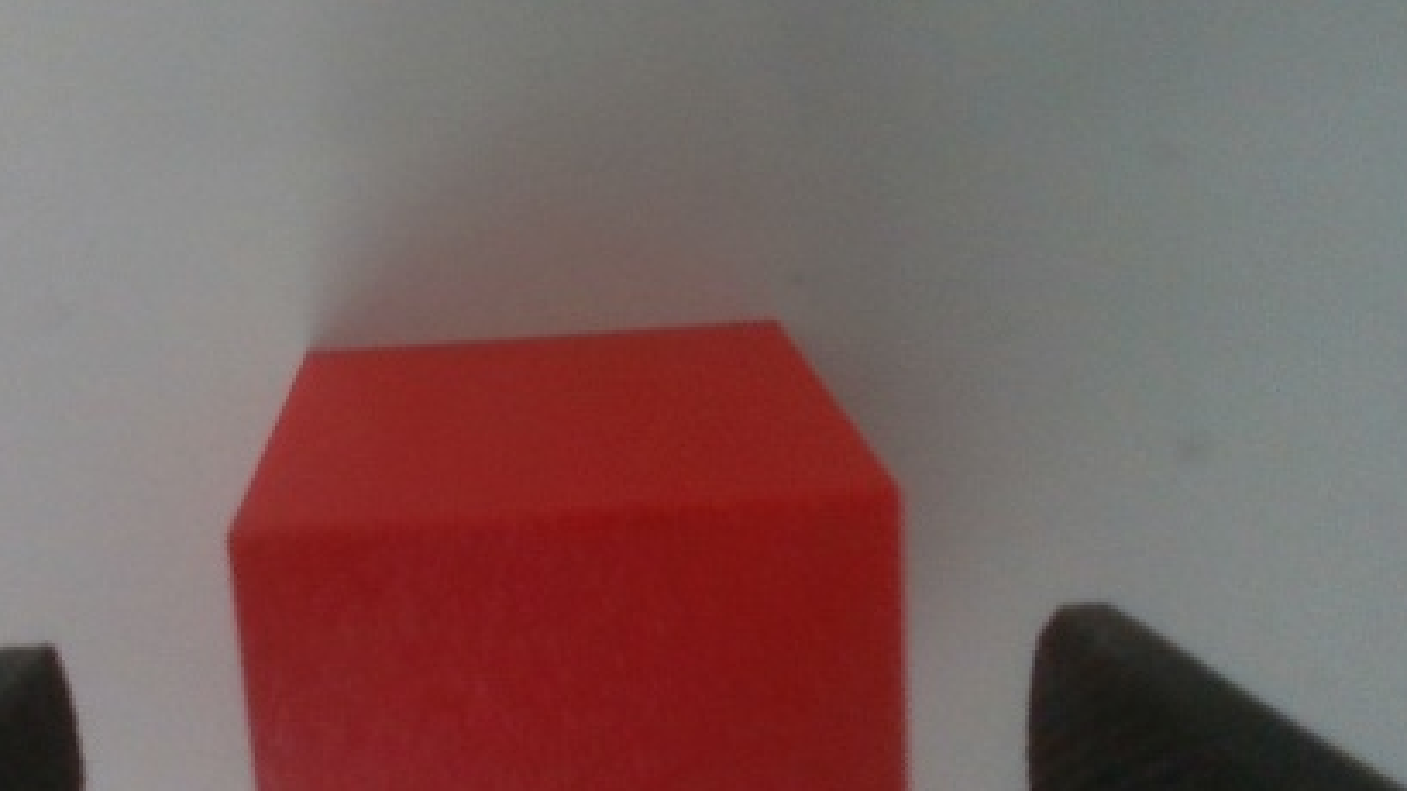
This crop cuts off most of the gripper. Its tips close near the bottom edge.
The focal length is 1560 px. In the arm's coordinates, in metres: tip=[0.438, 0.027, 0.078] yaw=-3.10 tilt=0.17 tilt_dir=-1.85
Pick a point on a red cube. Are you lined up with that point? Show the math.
Red cube: at (569, 631)
Where the gripper would land: (568, 756)
Offset right in the image ≈ 0.000 m
Offset up in the image ≈ 0.013 m
Image right, in the arm's axes = (cos(yaw), sin(yaw)) = (cos(-3.10), sin(-3.10)) = (-0.999, -0.042)
Image up, in the arm's axes = (-sin(yaw), cos(yaw)) = (0.042, -0.999)
Move = offset right × image right + offset up × image up = 0.000 × (-0.999, -0.042) + 0.013 × (0.042, -0.999) = (0.001, -0.013) m
Goal = tip + move = (0.438, 0.027) + (0.001, -0.013) = (0.439, 0.014) m
Distance to move = √(0.001² + (-0.013)²) = 0.013 m
Lined up (within 0.02 m)? 0.013 < 0.02, so yes
